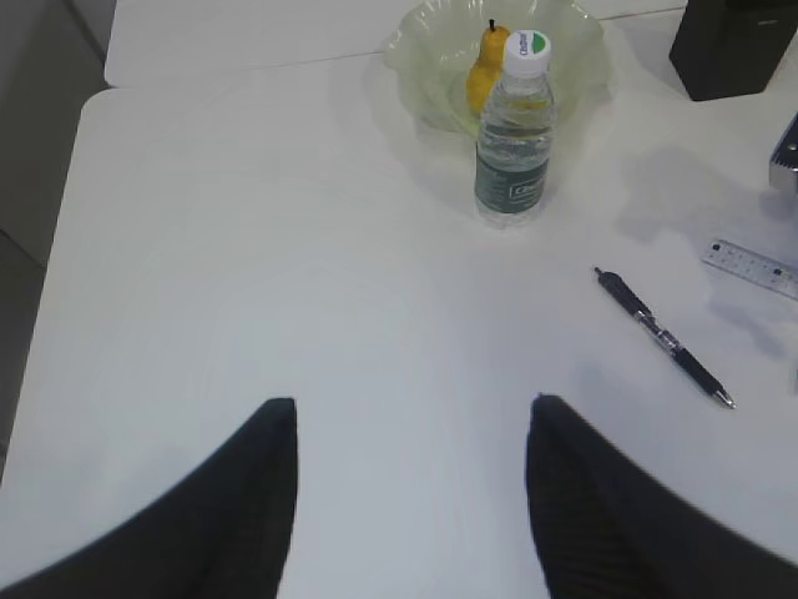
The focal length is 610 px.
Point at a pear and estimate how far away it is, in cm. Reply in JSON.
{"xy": [486, 68], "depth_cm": 58.1}
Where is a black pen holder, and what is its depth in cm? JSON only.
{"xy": [735, 49], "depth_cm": 56.5}
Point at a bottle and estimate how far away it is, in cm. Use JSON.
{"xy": [514, 124], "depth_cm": 45.4}
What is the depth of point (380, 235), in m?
0.56
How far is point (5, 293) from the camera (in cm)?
116.0
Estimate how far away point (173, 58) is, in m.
0.72
